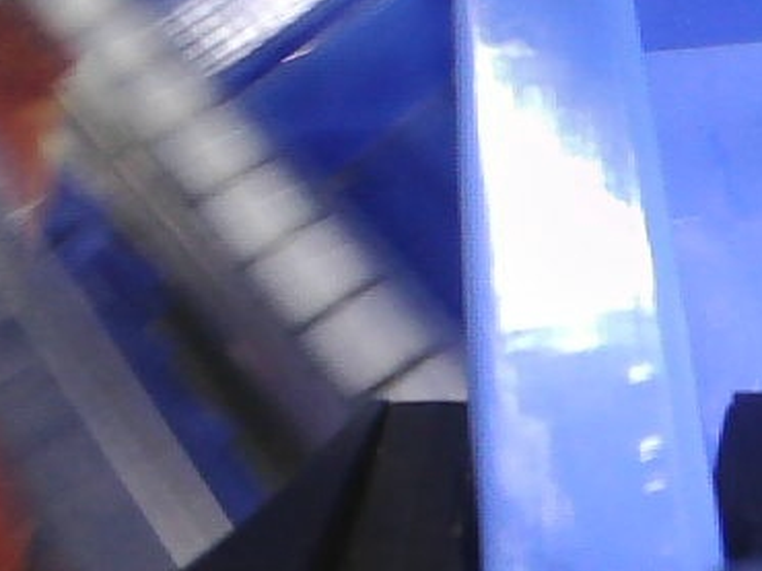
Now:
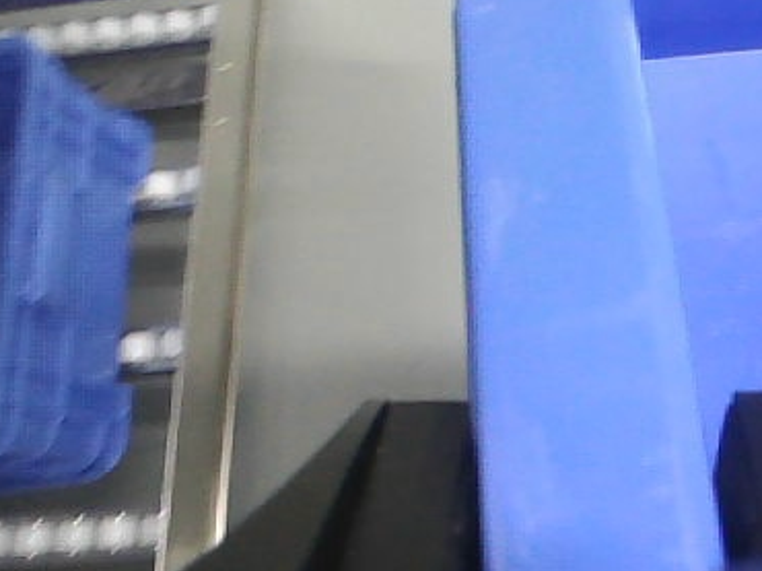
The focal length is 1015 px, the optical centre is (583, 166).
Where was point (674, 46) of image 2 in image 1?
[677, 38]
